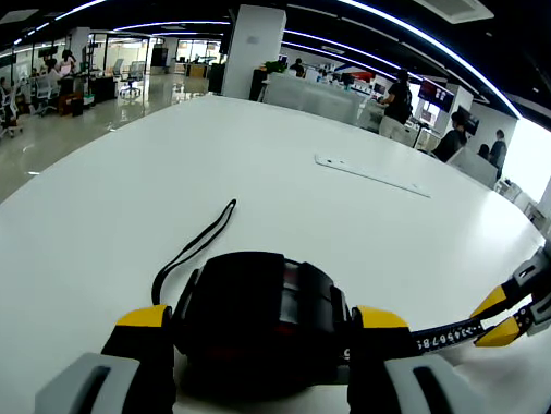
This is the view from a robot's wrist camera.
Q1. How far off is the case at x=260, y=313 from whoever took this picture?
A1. 76 mm

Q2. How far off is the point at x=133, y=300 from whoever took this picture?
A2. 139 mm

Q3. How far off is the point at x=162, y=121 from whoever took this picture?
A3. 492 mm

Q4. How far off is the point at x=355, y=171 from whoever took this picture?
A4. 458 mm

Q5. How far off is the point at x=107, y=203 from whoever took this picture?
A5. 216 mm

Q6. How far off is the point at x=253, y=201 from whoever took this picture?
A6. 286 mm

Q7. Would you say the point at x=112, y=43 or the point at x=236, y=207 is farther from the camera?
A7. the point at x=112, y=43

